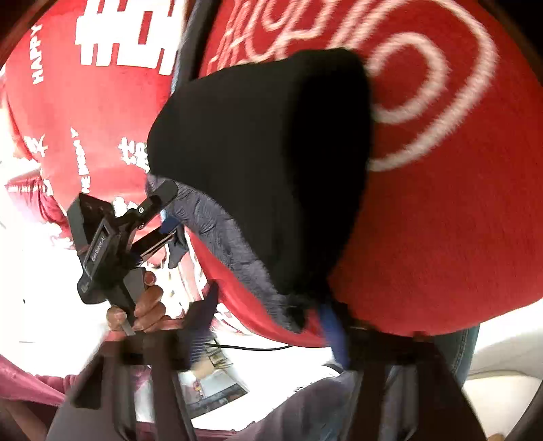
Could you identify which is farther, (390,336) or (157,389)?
(390,336)

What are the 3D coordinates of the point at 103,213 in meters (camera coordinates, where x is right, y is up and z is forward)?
(-0.167, 0.019, 0.166)

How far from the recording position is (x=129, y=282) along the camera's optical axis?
16.7 centimetres

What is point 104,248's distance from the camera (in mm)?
156

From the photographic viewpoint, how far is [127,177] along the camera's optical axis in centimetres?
53.2

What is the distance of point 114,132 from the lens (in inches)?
14.80

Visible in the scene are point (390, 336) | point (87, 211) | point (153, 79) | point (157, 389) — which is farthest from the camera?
point (153, 79)

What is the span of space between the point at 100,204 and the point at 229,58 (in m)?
0.189

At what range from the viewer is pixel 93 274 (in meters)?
0.151

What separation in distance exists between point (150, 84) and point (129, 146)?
0.199m

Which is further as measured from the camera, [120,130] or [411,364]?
[120,130]

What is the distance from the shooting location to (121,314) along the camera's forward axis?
6.21 inches

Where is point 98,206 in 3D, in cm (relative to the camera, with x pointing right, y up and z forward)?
(-17.4, 2.7, 16.5)

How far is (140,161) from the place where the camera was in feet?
1.614

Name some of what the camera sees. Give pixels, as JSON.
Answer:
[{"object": "cable", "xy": [251, 349]}, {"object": "white floor", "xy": [509, 356]}]

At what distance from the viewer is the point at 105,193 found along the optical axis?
1.834ft

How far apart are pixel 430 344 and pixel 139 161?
2.162 feet
